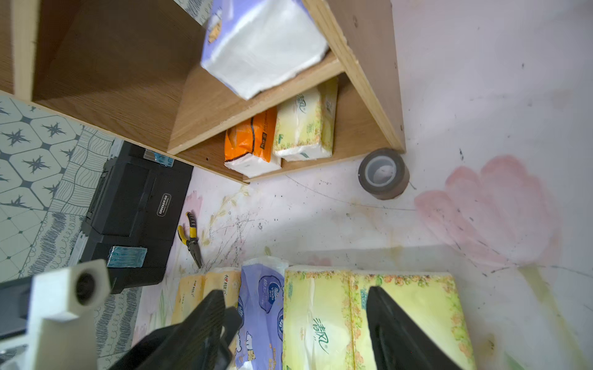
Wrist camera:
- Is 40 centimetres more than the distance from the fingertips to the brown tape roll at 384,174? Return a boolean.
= True
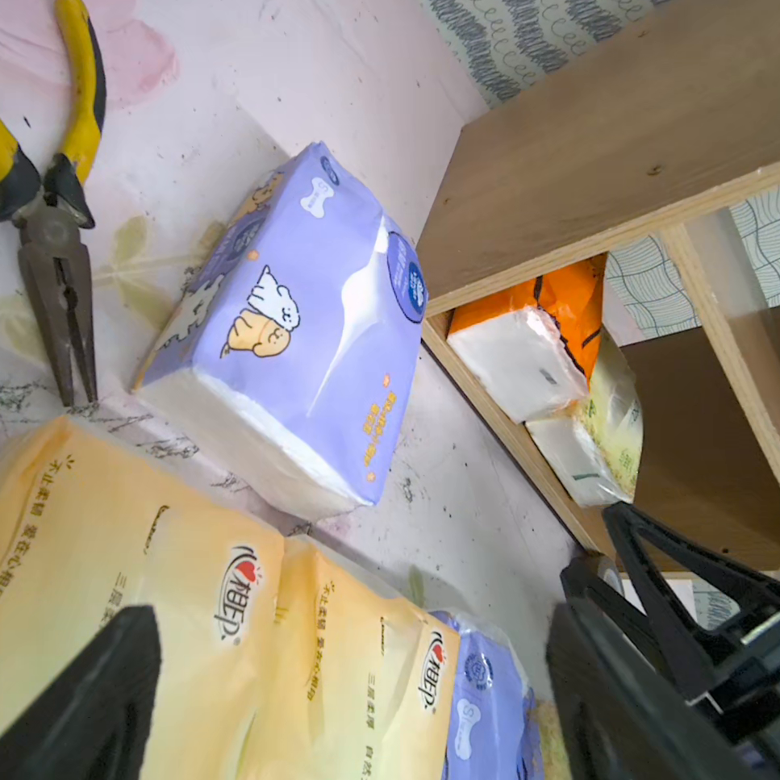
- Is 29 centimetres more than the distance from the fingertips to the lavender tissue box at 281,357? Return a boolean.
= True
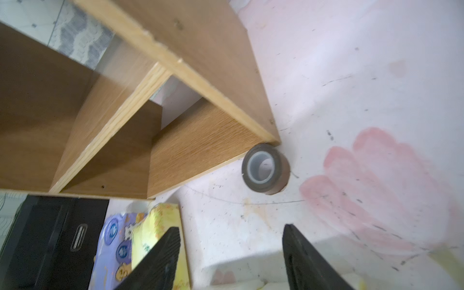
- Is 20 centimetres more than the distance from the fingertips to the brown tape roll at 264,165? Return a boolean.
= True
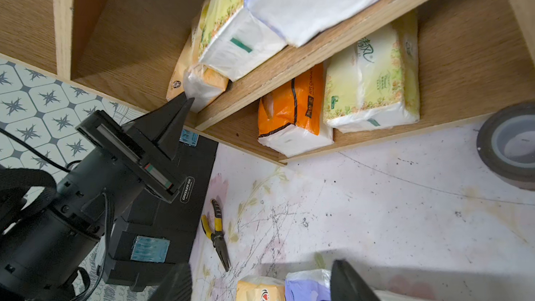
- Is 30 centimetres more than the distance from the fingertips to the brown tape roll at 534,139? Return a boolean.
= True
